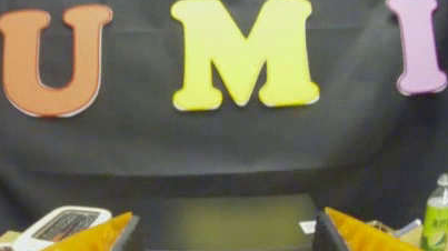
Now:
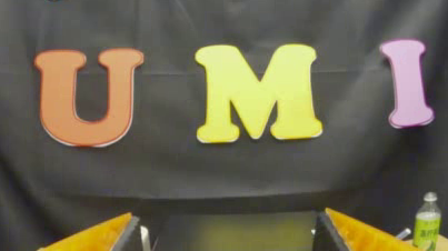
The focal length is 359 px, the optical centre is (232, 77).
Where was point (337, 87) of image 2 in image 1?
[336, 45]
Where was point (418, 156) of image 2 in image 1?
[428, 128]
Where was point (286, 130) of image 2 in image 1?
[276, 95]
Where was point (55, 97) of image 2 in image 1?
[17, 62]
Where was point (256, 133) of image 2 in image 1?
[241, 99]
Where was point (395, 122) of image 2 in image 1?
[403, 88]
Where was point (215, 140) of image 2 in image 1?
[194, 107]
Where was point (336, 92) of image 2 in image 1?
[335, 52]
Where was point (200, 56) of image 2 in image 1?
[177, 10]
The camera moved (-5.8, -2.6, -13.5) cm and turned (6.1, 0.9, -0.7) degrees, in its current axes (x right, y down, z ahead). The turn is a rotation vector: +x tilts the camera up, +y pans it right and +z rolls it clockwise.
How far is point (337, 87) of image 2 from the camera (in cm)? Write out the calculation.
Match in image 1: (336, 45)
Lens distortion: too large to triangulate
Depth ≈ 102.9 cm
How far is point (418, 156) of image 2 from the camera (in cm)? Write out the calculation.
Match in image 1: (428, 128)
Lens distortion: too large to triangulate
Depth ≈ 99.9 cm
